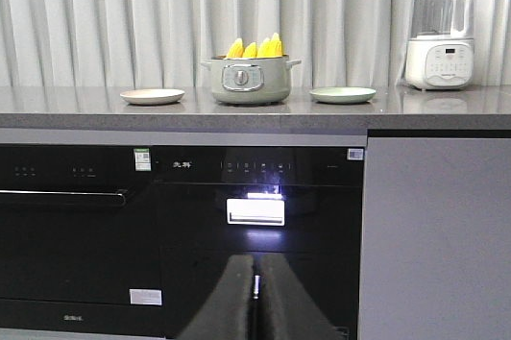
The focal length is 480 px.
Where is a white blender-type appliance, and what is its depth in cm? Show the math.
Pixel: (438, 38)
Opposite edges: (409, 32), (472, 33)
Span in pixels = √((472 − 409)² + (33 − 32)²) = 63 px
Actual span ≈ 22.0 cm
Depth = focal length × actual span ÷ span in pixels = 480 × 22.0 ÷ 63 = 167.6 cm
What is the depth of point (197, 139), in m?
1.30
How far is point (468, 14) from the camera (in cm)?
152.2
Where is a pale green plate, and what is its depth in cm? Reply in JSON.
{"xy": [343, 96], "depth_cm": 142.0}
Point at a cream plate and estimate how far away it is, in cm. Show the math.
Pixel: (151, 96)
Opposite edges: (121, 97), (182, 97)
Span in pixels = 182 − 121 = 61 px
Actual span ≈ 18.0 cm
Depth = focal length × actual span ÷ span in pixels = 480 × 18.0 ÷ 61 = 141.6 cm
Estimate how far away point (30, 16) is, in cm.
188.9
